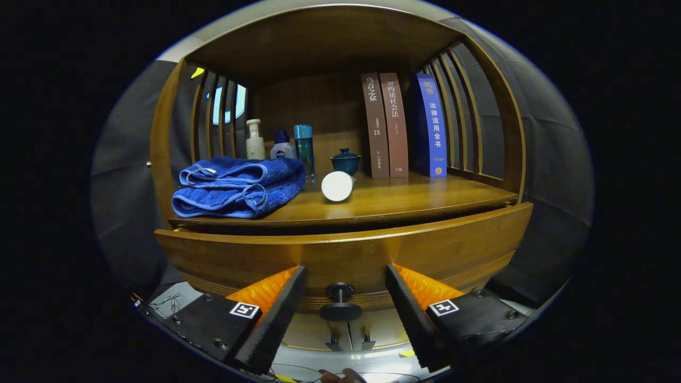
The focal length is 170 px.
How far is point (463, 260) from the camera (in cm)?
13.4
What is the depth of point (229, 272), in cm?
13.1
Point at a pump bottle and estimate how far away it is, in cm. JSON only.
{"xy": [255, 140], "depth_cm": 34.3}
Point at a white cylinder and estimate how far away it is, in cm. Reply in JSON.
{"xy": [337, 185], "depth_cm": 20.2}
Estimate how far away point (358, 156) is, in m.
0.383
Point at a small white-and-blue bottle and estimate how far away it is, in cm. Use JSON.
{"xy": [281, 146], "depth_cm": 37.0}
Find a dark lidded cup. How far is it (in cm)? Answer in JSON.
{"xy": [346, 161], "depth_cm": 37.6}
